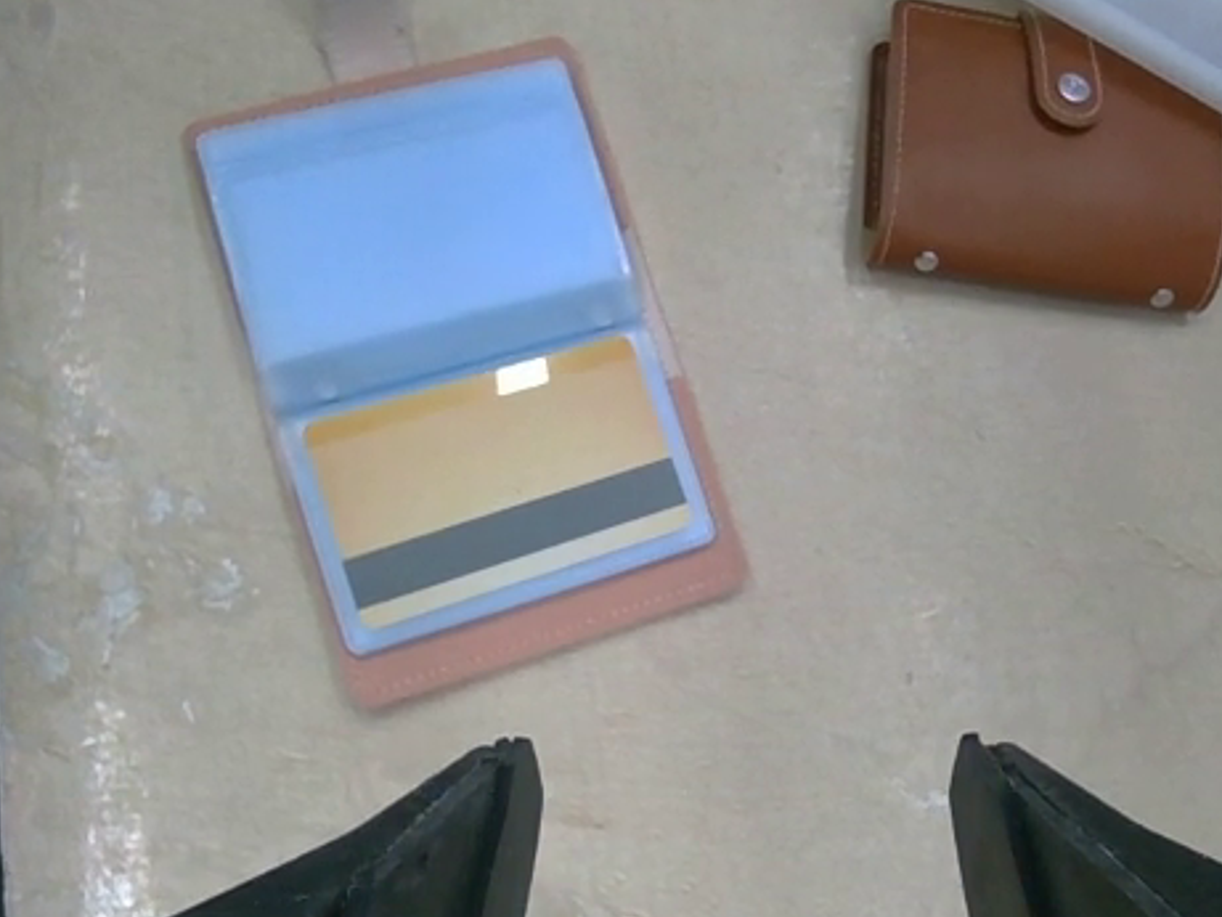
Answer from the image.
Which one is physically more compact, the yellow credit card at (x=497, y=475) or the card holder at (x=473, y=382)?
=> yellow credit card
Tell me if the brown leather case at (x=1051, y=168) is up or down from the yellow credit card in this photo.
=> up
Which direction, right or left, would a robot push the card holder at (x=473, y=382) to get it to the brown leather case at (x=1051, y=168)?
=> right
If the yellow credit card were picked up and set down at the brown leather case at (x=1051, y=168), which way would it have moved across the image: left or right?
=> right
